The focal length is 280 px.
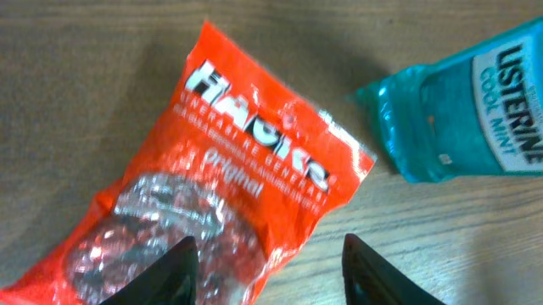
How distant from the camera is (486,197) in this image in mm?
223

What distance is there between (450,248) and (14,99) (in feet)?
0.974

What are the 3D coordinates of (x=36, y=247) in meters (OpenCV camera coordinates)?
(-0.120, 0.048, 0.139)

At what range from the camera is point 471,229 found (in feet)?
0.709

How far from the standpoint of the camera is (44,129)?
0.474ft

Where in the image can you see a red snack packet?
(246, 169)

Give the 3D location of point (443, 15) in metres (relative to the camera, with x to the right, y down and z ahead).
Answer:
(0.143, -0.115, 0.228)

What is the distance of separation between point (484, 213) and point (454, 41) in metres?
0.144

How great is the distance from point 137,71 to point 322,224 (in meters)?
0.149

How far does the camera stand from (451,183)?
21.5 centimetres

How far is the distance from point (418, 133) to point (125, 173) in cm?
17.1

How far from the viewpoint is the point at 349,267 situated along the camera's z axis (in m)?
0.088

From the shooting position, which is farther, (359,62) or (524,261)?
(524,261)

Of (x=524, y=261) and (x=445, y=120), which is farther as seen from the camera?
(x=524, y=261)

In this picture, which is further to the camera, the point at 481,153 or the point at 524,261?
the point at 524,261

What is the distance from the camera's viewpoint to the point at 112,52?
0.515ft

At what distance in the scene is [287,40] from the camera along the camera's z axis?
0.187 meters

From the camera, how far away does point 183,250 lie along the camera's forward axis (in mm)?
82
